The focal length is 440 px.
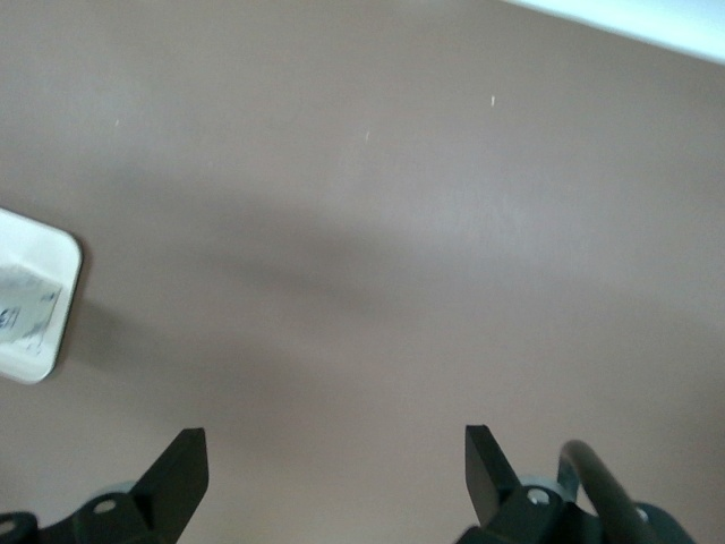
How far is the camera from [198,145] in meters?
0.564

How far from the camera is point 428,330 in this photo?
56.7 centimetres

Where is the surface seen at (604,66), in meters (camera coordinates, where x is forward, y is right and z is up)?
(0.511, 0.282, 0.244)

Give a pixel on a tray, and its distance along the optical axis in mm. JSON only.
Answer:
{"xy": [64, 298], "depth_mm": 596}

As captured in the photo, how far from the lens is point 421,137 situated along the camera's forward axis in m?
0.539

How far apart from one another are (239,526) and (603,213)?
64.8 cm

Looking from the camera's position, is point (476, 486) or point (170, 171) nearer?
point (476, 486)

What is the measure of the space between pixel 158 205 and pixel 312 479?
1.402ft

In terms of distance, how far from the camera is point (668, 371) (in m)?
0.547

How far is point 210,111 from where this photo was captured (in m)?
0.558

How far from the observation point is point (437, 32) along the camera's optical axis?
1.716 feet

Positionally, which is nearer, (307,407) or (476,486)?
(476,486)

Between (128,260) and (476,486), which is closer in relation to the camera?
(476,486)

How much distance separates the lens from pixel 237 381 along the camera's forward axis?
1.960ft

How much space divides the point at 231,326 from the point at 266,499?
0.824 feet

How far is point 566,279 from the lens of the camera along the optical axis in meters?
0.544

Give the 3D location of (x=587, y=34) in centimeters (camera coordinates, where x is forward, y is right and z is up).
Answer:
(50.9, 26.0, 28.1)

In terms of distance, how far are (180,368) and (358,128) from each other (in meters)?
0.401
